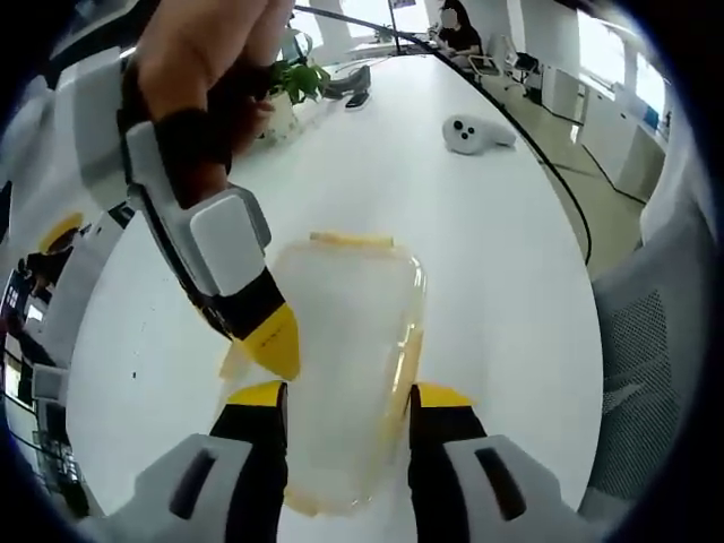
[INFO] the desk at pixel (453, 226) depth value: 0.24 m
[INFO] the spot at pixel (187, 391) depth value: 0.20 m
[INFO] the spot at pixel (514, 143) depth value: 0.31 m
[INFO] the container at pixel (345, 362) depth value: 0.19 m
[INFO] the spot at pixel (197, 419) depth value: 0.18 m
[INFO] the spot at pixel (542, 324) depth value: 0.17 m
